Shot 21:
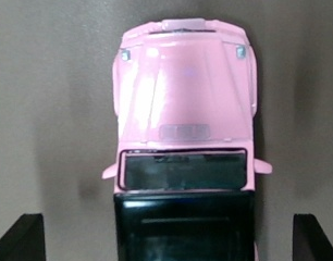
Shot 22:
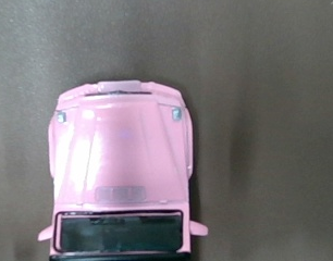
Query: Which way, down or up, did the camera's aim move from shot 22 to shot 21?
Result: down
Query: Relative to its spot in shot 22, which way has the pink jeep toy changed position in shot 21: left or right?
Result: right
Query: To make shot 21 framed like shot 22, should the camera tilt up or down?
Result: up
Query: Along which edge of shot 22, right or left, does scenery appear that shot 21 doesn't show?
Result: right
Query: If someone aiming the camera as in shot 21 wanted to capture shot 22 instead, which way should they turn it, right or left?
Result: right
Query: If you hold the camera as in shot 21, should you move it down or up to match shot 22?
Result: up
